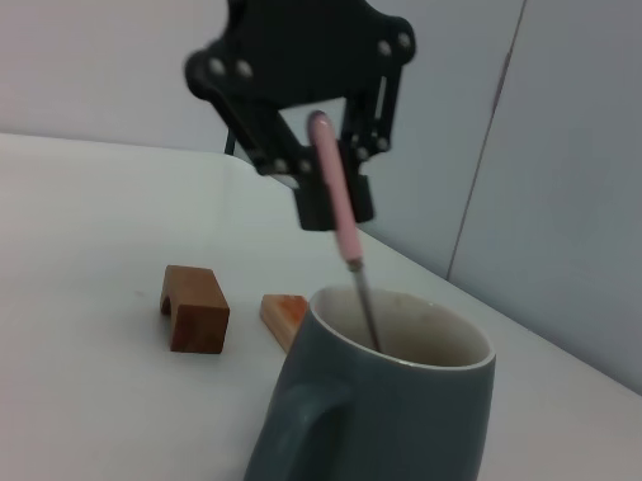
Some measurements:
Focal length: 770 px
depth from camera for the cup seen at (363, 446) 28.3 centimetres
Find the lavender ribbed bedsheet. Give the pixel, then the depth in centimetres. I'd need a view that shows the lavender ribbed bedsheet, and this one doesn't.
